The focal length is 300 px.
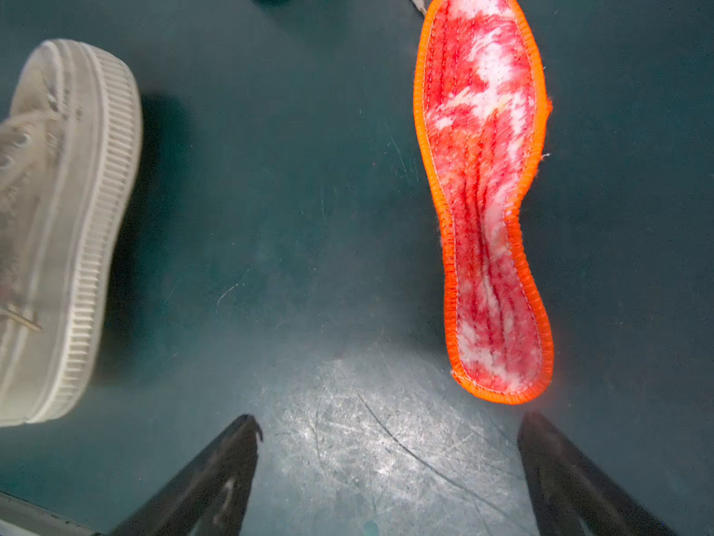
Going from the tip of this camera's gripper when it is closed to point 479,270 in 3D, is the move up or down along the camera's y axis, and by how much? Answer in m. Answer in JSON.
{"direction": "up", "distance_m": 0.049}

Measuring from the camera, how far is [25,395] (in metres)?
0.209

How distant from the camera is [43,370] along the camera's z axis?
0.673 feet

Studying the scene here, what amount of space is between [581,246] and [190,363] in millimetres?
274

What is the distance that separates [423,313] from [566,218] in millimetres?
98

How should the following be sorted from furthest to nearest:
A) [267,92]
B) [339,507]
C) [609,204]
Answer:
[267,92] > [339,507] > [609,204]

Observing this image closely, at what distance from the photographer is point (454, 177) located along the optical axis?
0.170 m

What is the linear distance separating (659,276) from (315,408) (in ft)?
0.698

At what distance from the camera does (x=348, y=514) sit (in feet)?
0.625

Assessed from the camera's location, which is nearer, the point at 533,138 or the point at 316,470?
the point at 533,138

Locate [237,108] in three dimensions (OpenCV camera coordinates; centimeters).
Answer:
(-9.3, -11.7, 24.2)

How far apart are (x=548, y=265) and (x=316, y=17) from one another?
0.232m

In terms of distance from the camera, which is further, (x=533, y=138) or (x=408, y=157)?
(x=408, y=157)

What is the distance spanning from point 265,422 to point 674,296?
253 millimetres

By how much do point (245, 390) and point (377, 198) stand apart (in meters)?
0.156

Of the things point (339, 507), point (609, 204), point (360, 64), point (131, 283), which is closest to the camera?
point (609, 204)

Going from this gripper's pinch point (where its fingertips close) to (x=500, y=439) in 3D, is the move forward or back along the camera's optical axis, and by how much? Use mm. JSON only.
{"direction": "forward", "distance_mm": 73}

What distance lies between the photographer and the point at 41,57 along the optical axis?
23.3cm

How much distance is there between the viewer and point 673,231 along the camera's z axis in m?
0.148

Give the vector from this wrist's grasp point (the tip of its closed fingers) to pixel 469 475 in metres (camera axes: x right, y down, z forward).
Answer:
(0.054, 0.062, 0.076)

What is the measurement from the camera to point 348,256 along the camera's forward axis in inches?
8.03

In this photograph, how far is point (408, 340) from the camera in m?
0.188

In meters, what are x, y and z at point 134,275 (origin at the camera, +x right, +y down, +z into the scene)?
(-0.180, 0.005, 0.259)

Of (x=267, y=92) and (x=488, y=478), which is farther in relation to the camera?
(x=267, y=92)

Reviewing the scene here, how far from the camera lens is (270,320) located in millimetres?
218

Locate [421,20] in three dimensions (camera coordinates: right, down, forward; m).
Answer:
(0.045, -0.159, 0.202)

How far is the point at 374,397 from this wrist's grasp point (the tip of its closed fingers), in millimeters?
101
